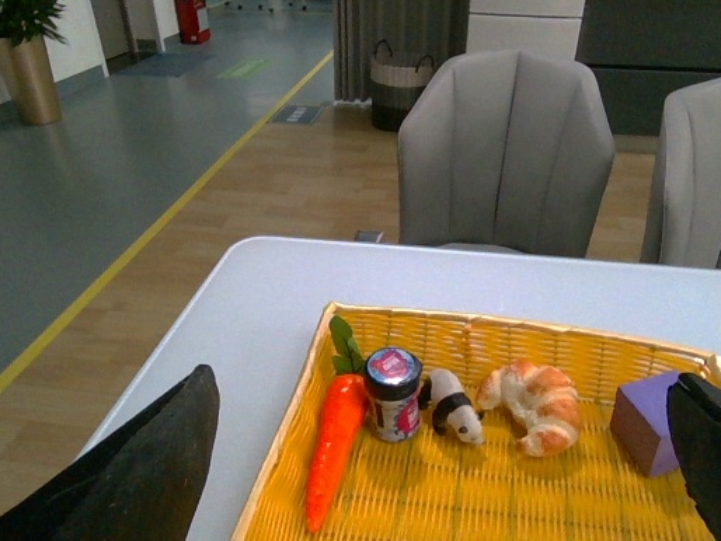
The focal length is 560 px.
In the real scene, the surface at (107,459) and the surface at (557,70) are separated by 45.2 inches, point to point.
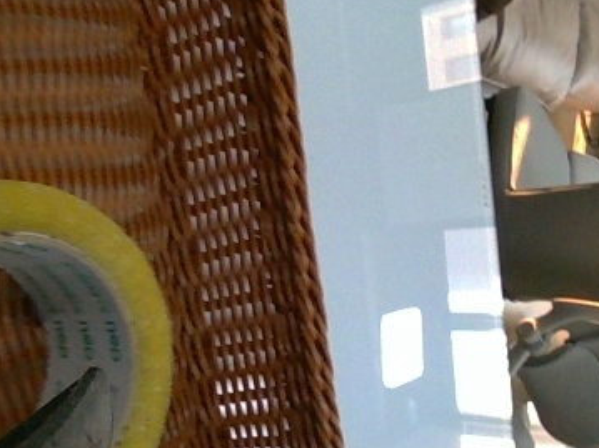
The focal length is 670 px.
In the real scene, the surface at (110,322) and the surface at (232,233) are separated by 3.3 inches, point to point.
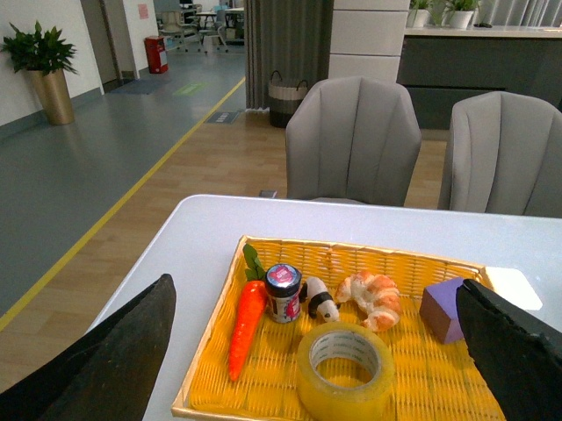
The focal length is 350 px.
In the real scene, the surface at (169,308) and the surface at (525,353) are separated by 3.4 inches, point to point.
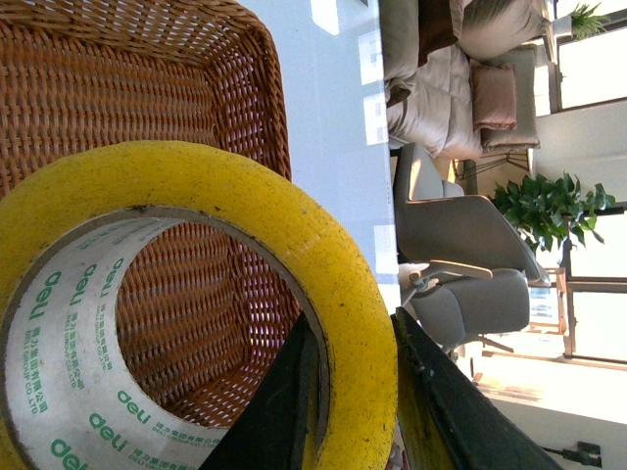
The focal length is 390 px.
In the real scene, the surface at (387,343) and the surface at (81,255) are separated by 3.0 inches, point to point.
